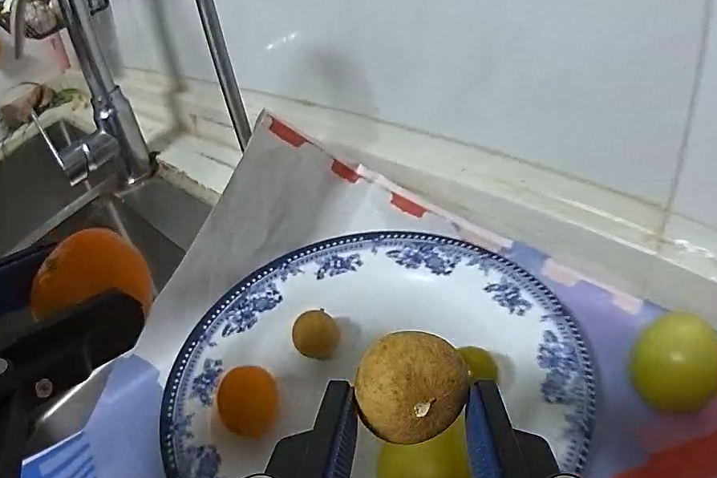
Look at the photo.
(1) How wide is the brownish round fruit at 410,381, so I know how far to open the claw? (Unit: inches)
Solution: 1.0 inches.
